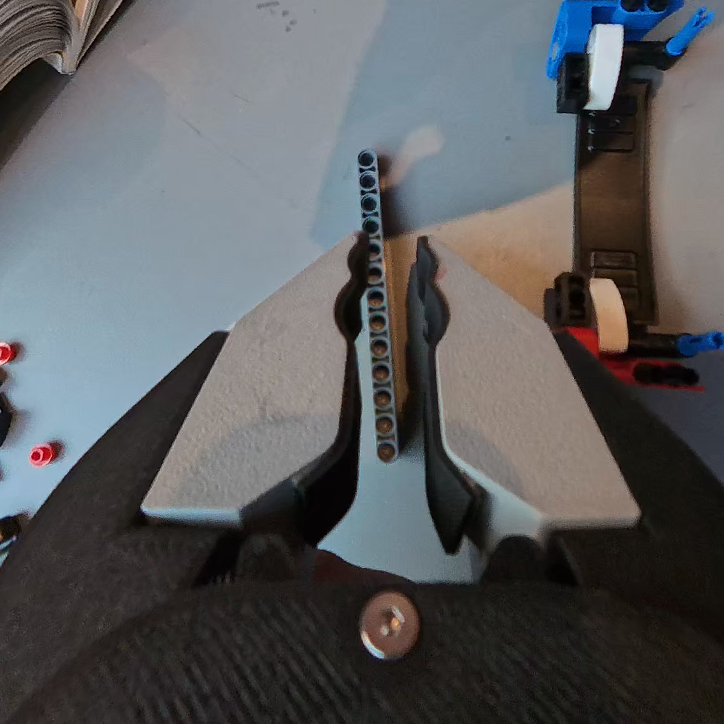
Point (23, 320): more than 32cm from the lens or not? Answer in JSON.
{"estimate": false}
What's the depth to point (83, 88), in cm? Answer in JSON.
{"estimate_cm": 18.1}
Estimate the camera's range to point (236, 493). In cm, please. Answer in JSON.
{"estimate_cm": 7.2}
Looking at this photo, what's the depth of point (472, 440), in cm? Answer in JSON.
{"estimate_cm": 7.6}
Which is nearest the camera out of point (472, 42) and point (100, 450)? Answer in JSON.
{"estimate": "point (100, 450)"}
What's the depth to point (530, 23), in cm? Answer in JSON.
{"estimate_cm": 15.7}
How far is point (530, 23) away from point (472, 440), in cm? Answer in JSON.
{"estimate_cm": 16.5}
